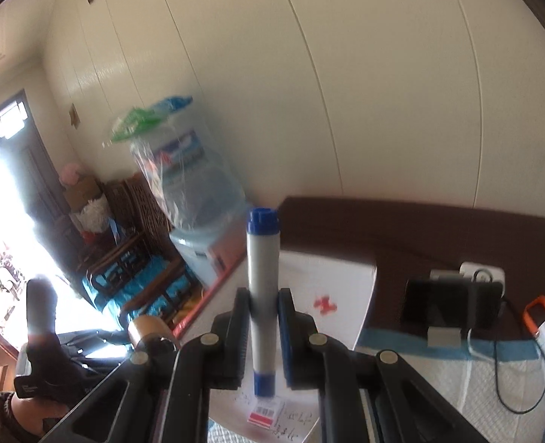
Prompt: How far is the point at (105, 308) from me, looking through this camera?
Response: about 1047 millimetres

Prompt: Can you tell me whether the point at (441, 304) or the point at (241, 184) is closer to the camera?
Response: the point at (441, 304)

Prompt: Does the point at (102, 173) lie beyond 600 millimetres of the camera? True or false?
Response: true

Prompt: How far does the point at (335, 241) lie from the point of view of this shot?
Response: about 474 millimetres

